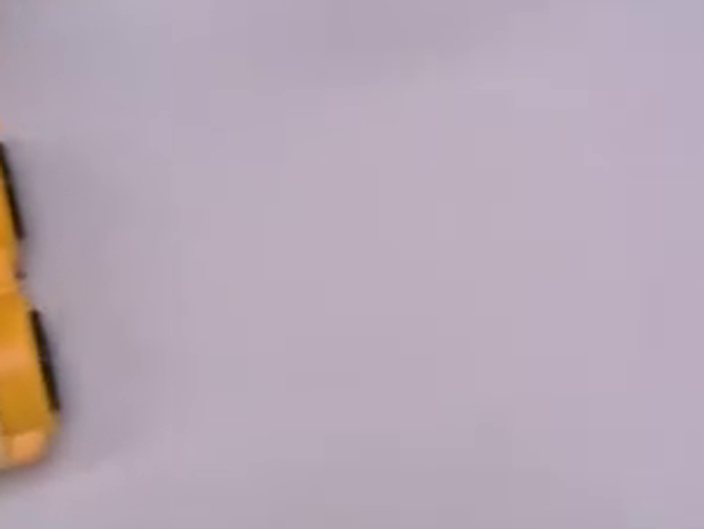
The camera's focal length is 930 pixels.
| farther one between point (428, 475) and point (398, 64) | point (398, 64) |
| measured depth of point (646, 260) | 294 mm |
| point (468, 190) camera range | 288 mm |
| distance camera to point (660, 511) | 267 mm |
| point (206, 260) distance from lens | 261 mm |
